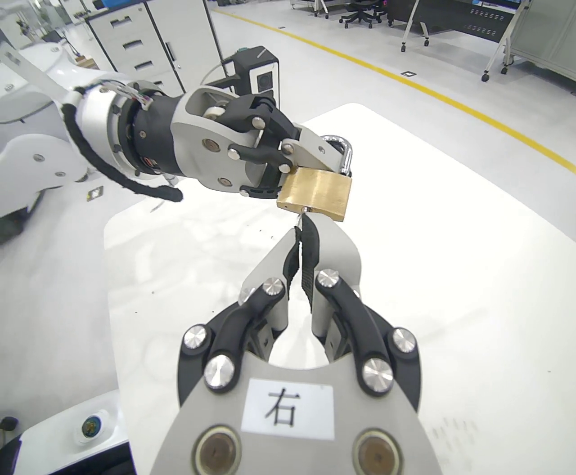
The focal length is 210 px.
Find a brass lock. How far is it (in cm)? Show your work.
Location: (315, 193)
Opposite edges: (283, 185), (348, 199)
Size in the image = √((348 − 283)² + (199 − 185)²) = 66 px
Real size ≈ 4.6 cm
Distance = focal length × real size / size in the image = 210 × 4.6 / 66 = 14.6 cm
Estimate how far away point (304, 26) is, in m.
3.554
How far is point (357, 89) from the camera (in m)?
2.061
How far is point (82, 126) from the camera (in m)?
0.132
